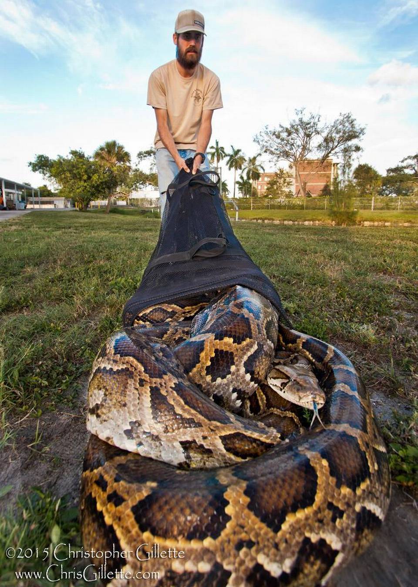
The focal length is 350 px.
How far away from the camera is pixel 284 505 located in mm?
1662

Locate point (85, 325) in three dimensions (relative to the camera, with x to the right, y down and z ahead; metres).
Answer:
(-1.63, 0.42, 4.64)

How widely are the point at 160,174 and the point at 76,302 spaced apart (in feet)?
7.76

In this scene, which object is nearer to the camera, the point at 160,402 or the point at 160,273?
the point at 160,402

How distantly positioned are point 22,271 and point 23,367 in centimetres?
471

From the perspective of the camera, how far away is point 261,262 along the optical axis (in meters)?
8.31

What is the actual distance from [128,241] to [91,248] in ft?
8.34

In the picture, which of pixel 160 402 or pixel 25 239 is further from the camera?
pixel 25 239

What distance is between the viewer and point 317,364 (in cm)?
305

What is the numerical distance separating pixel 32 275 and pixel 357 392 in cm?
669

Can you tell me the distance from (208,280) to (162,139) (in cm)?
296

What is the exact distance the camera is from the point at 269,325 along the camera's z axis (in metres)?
3.17

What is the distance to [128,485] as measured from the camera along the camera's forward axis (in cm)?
181

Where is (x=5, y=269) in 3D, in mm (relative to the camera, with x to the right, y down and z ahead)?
(-4432, -530, 7594)

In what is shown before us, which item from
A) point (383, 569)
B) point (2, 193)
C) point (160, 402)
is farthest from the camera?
point (2, 193)

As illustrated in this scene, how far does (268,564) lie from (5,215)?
40.3 meters

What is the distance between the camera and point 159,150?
5.51 metres

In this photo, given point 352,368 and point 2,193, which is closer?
point 352,368

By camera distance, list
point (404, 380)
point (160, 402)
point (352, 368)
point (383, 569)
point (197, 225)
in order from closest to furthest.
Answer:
1. point (383, 569)
2. point (160, 402)
3. point (352, 368)
4. point (404, 380)
5. point (197, 225)

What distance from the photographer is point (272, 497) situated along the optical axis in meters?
1.68

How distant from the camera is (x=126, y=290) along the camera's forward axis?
6039 mm

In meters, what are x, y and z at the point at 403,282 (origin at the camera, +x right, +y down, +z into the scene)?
(3.65, -0.21, 6.54)

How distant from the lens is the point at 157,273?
12.1 ft
